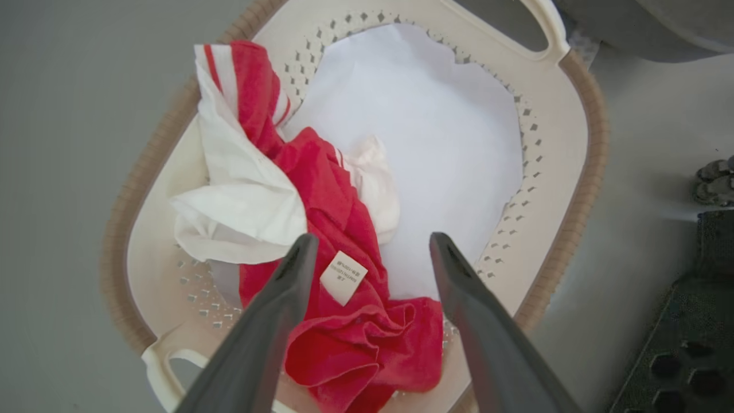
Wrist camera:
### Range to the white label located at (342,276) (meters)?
0.202 meters

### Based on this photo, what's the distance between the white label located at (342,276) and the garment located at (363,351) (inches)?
2.1 inches

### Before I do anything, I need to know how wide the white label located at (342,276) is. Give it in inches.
1.0 inches

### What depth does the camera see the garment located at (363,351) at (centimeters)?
17.5 centimeters

